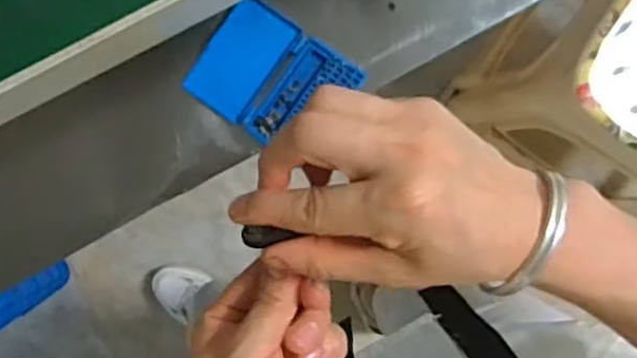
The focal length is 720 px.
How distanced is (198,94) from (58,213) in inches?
6.51

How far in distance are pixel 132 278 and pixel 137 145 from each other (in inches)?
31.84

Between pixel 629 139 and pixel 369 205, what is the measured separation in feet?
2.380

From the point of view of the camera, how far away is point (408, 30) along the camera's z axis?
0.634m

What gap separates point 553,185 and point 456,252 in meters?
0.066

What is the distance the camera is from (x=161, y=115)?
2.023 ft

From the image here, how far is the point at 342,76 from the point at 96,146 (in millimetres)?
223

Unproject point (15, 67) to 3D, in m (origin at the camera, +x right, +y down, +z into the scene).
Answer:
(-0.216, -0.080, 0.484)

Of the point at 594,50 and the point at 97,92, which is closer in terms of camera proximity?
the point at 97,92

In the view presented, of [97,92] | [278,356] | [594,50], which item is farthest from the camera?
[594,50]

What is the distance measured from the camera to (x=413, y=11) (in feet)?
2.077

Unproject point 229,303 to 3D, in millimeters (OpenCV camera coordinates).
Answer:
(-47, 65, 370)

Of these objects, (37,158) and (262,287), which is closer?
(262,287)

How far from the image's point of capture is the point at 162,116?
617 millimetres

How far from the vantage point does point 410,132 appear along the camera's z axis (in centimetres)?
30.9

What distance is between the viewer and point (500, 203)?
0.320 meters

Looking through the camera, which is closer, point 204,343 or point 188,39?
point 204,343

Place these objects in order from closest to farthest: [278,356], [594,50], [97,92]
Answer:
[278,356] → [97,92] → [594,50]

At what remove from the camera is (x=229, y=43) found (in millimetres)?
615

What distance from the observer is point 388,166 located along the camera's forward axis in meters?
0.303

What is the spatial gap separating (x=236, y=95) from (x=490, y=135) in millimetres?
724

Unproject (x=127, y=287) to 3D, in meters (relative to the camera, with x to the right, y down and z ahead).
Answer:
(-0.375, 0.214, 1.369)

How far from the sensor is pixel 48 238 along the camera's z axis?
0.622 m
